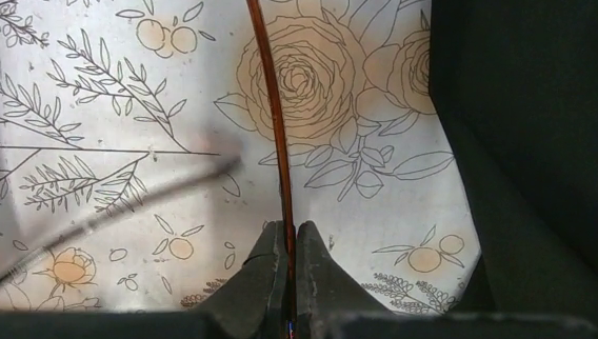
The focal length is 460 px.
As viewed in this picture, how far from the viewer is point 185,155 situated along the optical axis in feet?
0.510

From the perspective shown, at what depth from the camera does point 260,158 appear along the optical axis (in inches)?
6.06

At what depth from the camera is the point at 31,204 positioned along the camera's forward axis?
0.551 ft

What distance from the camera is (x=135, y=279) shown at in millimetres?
177

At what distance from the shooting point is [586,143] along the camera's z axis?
132 millimetres

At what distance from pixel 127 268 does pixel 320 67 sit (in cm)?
10.7

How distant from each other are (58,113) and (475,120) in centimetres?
13.5

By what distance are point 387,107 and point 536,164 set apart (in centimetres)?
4.7

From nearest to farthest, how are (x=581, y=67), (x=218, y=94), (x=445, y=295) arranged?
(x=581, y=67), (x=218, y=94), (x=445, y=295)

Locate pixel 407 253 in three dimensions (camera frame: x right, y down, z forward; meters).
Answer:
(0.039, 0.030, 0.163)

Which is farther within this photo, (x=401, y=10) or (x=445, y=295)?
(x=445, y=295)

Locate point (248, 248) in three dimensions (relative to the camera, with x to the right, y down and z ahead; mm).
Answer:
(-18, 29, 168)

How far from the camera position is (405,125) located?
5.74 inches

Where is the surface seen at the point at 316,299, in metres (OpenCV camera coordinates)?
(0.003, 0.024, 0.083)

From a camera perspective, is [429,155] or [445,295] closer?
[429,155]

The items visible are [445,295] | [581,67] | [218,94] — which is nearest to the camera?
[581,67]

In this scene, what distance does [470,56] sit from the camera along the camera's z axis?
13.0cm

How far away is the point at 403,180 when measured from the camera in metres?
0.153

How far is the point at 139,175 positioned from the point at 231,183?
33 mm

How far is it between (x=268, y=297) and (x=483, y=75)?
0.091m

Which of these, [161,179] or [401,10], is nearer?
[401,10]

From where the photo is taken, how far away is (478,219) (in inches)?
5.81

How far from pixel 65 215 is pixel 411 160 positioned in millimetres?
127
